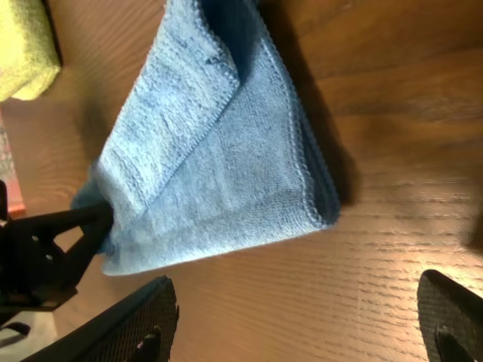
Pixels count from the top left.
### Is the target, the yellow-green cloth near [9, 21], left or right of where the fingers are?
left

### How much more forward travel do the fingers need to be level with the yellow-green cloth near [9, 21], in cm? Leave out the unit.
31.2

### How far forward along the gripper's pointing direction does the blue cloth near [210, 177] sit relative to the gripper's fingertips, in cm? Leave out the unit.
9.7

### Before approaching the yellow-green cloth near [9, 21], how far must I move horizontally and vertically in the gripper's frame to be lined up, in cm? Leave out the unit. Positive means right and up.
[-30.3, 8.1]

